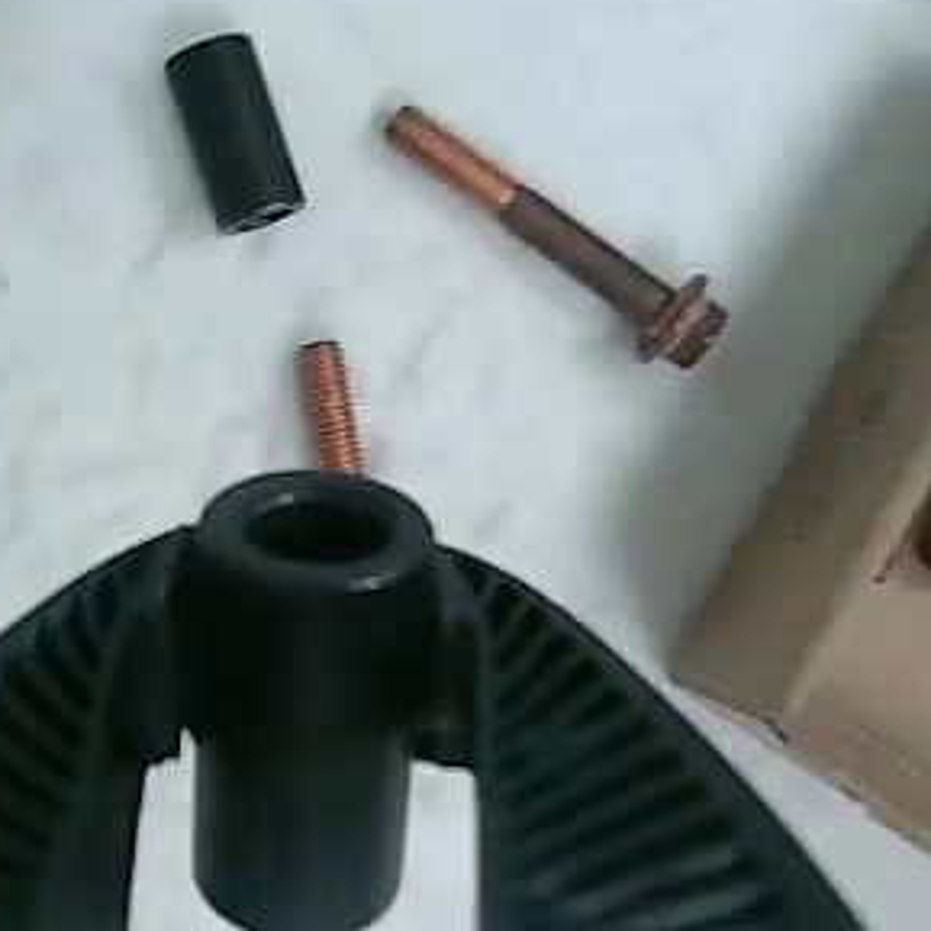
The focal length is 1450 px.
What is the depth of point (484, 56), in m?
0.284
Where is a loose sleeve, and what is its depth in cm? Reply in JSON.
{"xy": [236, 136], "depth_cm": 26.2}
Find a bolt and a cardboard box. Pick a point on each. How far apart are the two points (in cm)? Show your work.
Bolt: pixel (549, 236), depth: about 27.3 cm
Cardboard box: pixel (897, 430), depth: about 24.9 cm
Gap in the image plane: about 6.6 cm
Depth gap = 27.3 - 24.9 = 2.4 cm
Distance = sqrt(gap in the image plane^2 + depth gap^2) = sqrt(6.6^2 + 2.4^2) = 7.0 cm
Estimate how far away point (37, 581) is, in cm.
26.8
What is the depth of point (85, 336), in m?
0.272
